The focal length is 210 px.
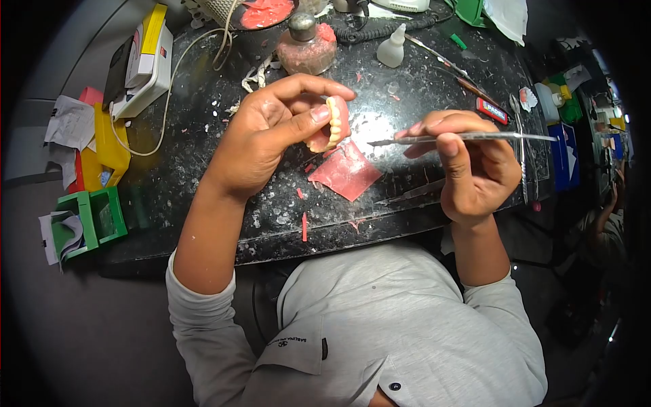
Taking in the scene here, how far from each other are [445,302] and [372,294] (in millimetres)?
110

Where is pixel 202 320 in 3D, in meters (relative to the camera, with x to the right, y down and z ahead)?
(-0.174, 0.155, 0.238)

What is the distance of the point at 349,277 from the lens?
308 millimetres

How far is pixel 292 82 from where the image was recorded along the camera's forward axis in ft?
0.494

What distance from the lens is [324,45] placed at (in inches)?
7.26

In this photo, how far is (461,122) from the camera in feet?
0.352

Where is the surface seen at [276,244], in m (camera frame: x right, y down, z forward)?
(-0.062, 0.041, 0.279)

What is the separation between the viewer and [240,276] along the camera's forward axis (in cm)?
106.1

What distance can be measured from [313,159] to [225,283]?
200 mm

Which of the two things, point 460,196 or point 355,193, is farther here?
point 355,193

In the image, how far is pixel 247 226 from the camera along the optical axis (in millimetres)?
274

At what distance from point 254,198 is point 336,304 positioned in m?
0.194

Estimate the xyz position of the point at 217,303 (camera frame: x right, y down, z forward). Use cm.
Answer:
(-14.2, 12.1, 24.0)

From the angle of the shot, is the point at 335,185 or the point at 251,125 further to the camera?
the point at 335,185

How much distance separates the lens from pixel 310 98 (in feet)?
0.588

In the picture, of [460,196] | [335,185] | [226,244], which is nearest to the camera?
[460,196]

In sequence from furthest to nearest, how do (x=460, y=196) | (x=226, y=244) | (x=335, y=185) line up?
(x=335, y=185)
(x=226, y=244)
(x=460, y=196)

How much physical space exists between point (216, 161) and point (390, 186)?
0.203m

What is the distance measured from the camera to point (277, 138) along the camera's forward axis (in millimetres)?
150

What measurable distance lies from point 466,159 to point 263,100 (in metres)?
0.168

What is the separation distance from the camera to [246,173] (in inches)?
6.13

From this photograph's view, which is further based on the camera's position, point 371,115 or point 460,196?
point 371,115

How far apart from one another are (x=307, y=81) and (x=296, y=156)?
0.375 ft
